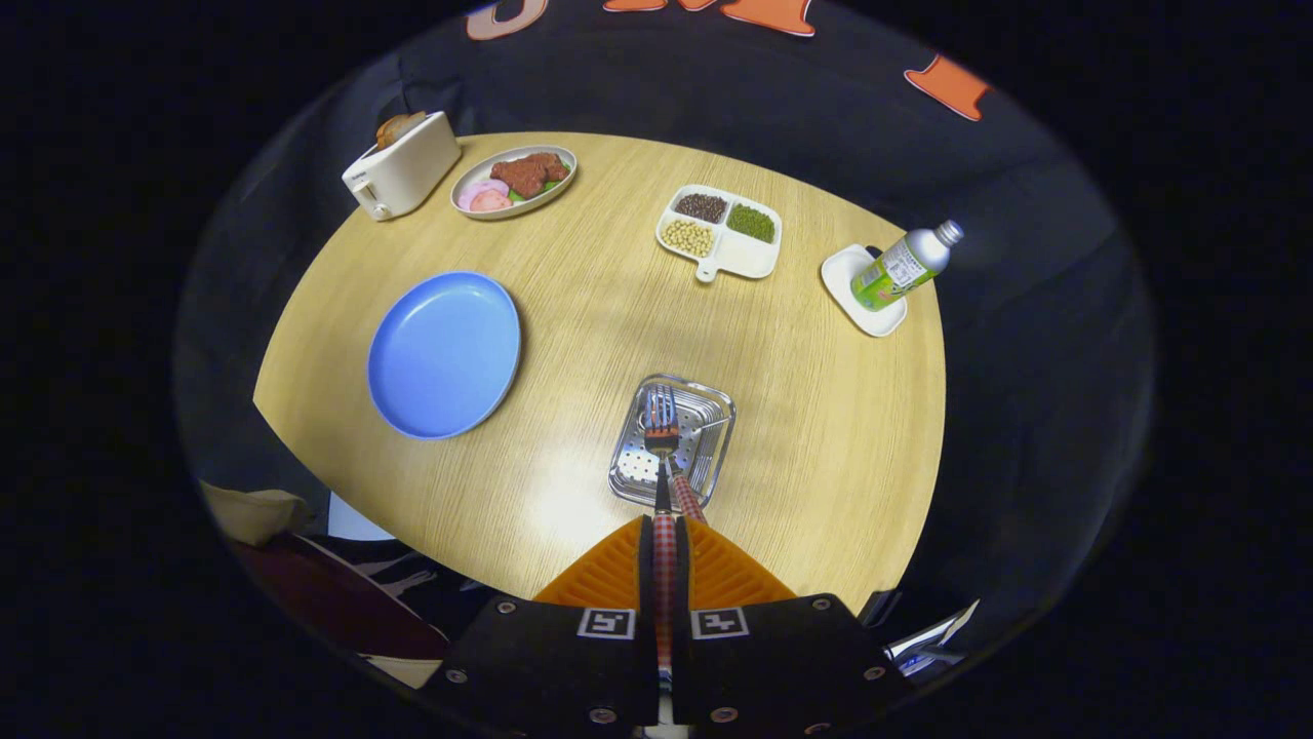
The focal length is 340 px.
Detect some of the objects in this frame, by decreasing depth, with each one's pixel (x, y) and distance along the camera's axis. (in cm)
white divided plate: [837, 272]; 38.5 cm
white divided plate: [731, 251]; 36.6 cm
metal tray: [706, 415]; 32.0 cm
blue plate: [445, 355]; 30.8 cm
green bottle: [920, 256]; 24.5 cm

